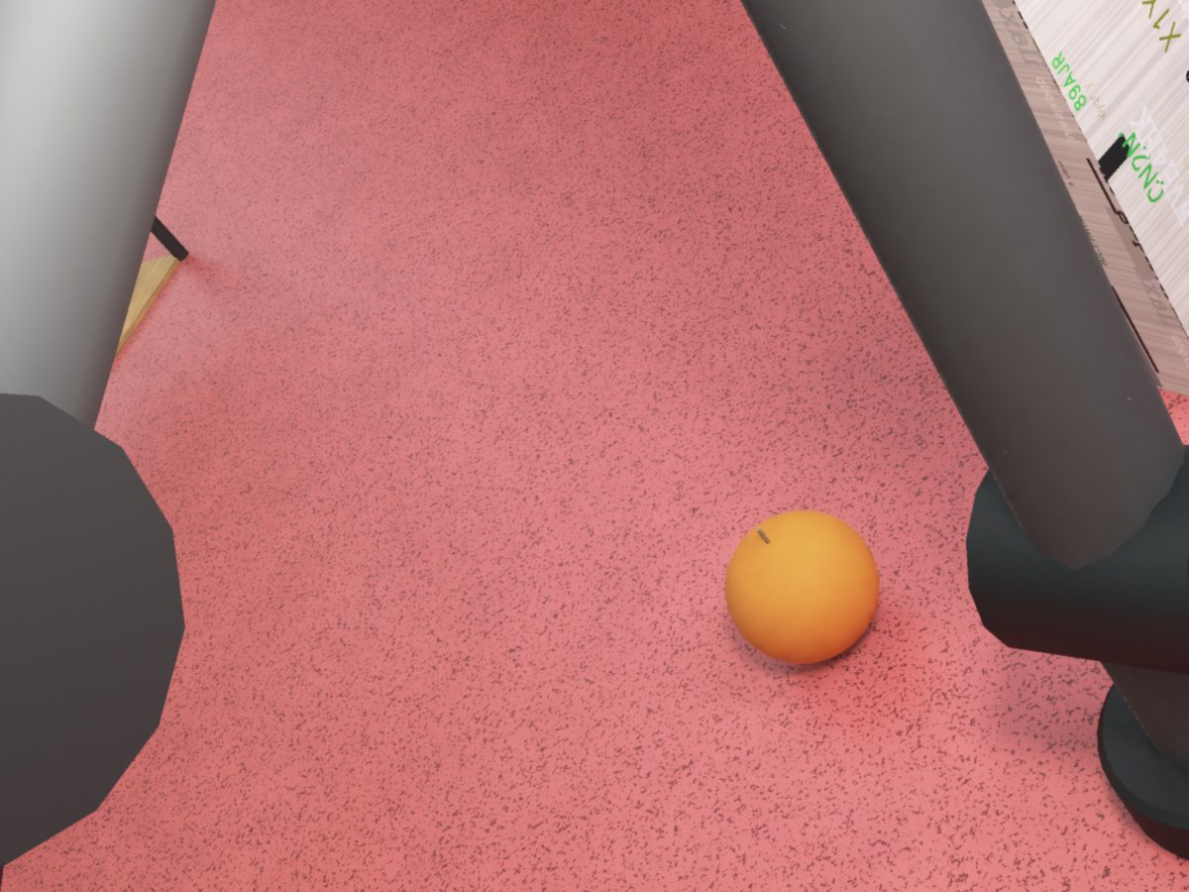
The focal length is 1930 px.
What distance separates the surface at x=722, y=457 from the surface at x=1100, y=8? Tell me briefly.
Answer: 38.8 centimetres
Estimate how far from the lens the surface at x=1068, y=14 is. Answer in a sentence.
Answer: Its depth is about 82.0 centimetres.
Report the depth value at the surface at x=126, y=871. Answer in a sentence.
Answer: It's about 117.8 centimetres away.
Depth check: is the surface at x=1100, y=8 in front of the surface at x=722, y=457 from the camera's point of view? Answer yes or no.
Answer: Yes
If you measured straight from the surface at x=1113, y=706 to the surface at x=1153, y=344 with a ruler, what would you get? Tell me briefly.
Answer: ~21.4 centimetres
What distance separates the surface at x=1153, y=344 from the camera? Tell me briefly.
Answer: Roughly 94.3 centimetres.
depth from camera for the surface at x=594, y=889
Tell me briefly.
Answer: Around 95.3 centimetres.
